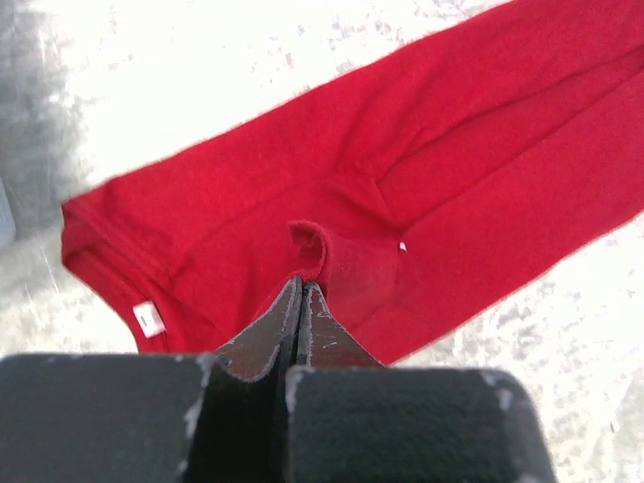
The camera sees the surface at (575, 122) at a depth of 40.3 cm.
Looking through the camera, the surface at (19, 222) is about 33.6 cm away.
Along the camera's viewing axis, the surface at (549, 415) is 39.9 cm out.
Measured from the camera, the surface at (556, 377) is 40.0 cm away.
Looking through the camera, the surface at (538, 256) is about 39.7 cm away.
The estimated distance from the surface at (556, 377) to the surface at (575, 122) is 26.4 cm.
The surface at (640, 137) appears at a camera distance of 41.4 cm.
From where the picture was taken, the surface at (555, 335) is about 40.1 cm away.
